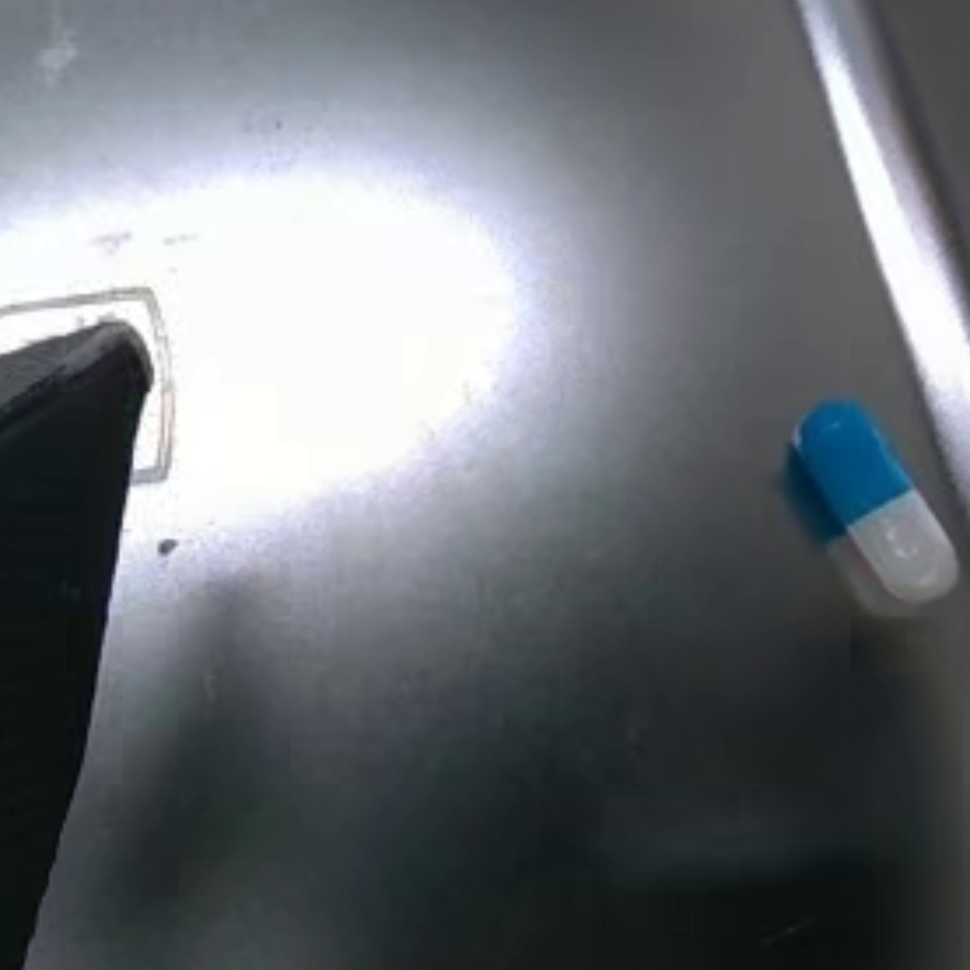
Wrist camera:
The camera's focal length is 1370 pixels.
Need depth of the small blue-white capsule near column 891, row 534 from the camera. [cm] 12.3
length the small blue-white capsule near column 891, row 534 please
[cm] 2.0
